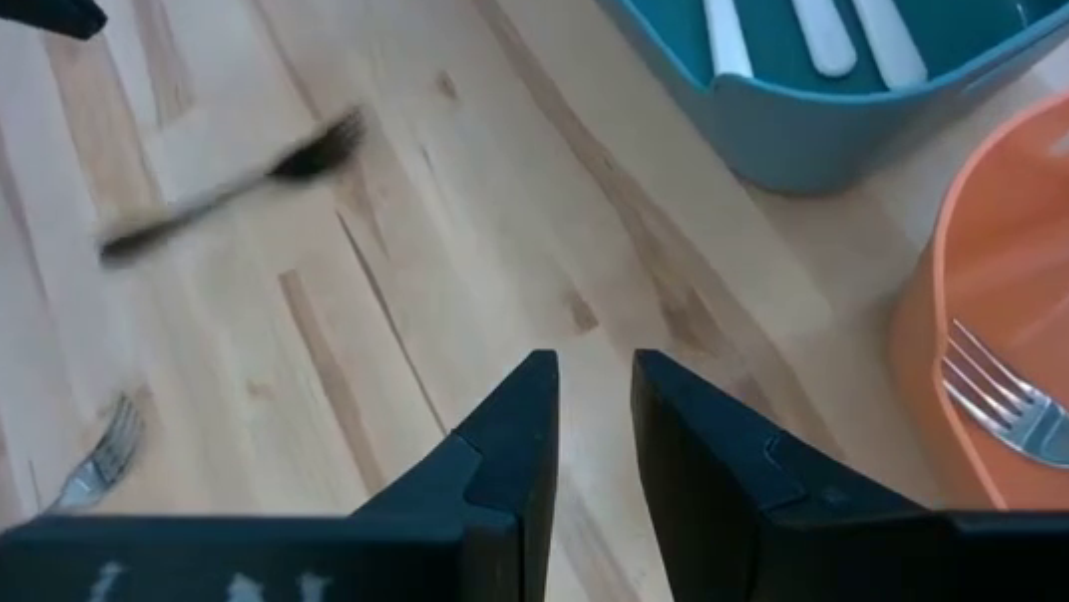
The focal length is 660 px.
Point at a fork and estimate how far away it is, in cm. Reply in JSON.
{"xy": [230, 188], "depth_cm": 36.1}
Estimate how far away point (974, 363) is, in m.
0.25
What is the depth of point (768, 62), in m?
0.30
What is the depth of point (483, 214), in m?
0.32
